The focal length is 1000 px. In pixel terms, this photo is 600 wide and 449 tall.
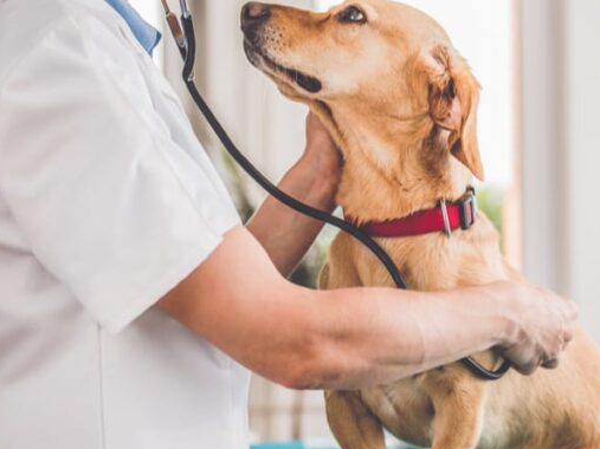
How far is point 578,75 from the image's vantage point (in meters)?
3.47

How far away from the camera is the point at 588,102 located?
347 centimetres

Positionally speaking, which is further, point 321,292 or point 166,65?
point 166,65

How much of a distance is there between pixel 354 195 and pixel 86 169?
1.32ft

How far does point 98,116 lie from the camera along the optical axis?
0.78m

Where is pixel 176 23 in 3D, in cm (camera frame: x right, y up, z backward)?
(-13, 21, -106)

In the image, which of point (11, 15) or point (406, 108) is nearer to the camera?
point (11, 15)

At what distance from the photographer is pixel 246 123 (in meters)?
3.21

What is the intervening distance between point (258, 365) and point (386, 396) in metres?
0.26

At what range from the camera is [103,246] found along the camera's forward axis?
30.2 inches

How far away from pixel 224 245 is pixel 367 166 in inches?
13.6

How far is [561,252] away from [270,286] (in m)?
2.86

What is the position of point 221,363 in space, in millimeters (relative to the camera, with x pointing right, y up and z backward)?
(-68, -123, -890)

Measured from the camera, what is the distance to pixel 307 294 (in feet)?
2.72

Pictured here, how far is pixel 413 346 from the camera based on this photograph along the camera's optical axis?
0.85 m

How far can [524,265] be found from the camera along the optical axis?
3500 millimetres

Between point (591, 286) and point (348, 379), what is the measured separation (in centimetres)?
276

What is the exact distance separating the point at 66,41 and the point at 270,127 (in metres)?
2.41

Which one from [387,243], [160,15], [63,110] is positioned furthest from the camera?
[160,15]

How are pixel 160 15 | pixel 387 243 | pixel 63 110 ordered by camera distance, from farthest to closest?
1. pixel 160 15
2. pixel 387 243
3. pixel 63 110

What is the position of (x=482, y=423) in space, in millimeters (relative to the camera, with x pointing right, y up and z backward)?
(189, -207, -1018)

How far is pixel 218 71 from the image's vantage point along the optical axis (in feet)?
10.6
